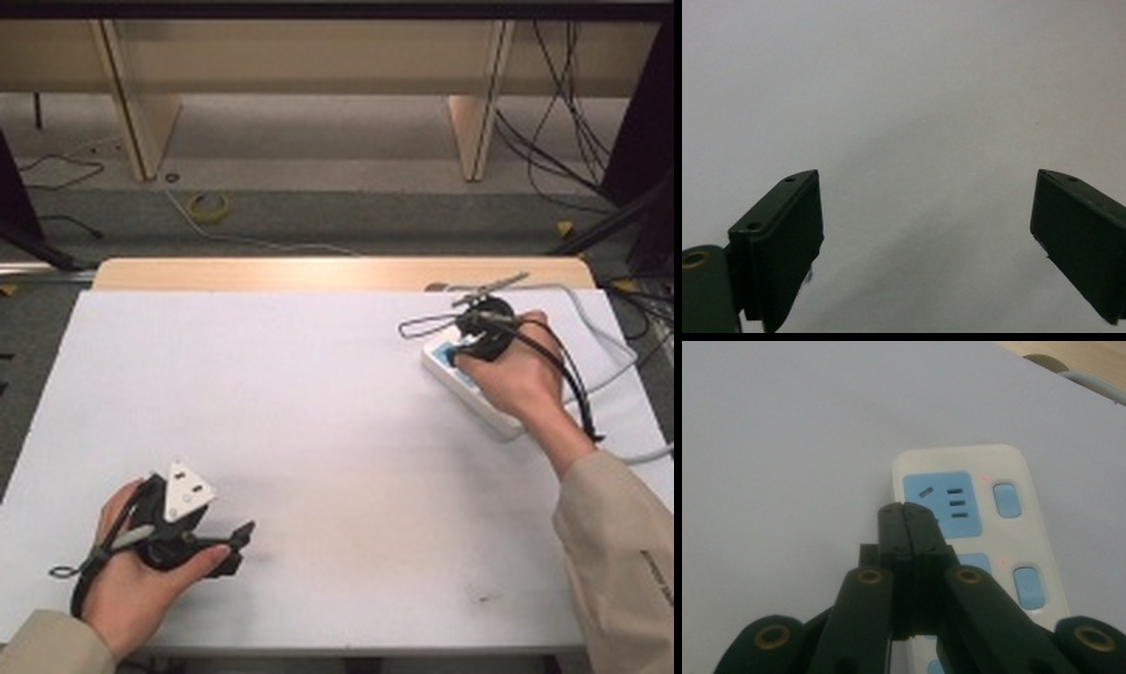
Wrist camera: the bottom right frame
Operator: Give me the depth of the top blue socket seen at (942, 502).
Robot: 0.146 meters
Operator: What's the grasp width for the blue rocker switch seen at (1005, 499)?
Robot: 0.011 meters
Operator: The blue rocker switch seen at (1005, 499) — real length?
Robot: 0.018 meters
